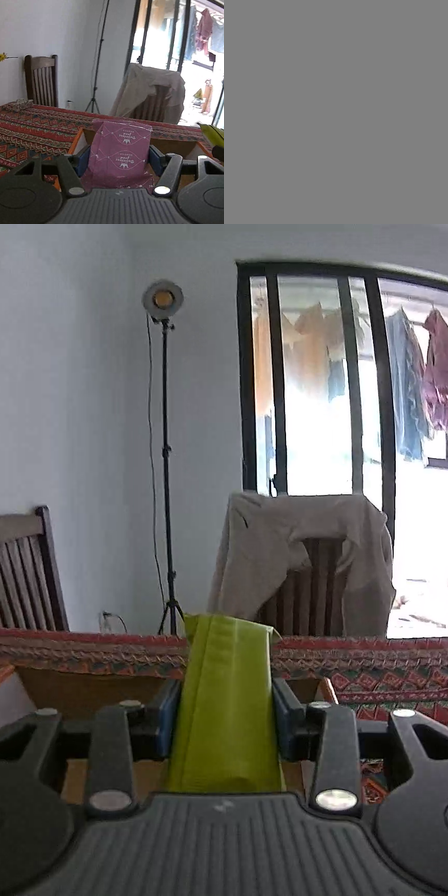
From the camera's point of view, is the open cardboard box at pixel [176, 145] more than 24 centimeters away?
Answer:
yes
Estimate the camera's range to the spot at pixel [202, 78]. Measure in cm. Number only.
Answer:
332.8
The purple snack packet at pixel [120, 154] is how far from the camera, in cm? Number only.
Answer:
13.3
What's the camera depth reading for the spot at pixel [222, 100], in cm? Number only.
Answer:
195.5
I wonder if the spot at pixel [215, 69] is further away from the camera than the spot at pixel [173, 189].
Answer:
yes
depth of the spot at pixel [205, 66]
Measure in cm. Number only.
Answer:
320.0
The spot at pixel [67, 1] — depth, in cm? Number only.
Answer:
94.9
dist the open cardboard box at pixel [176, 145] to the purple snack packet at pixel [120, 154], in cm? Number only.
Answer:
30.3
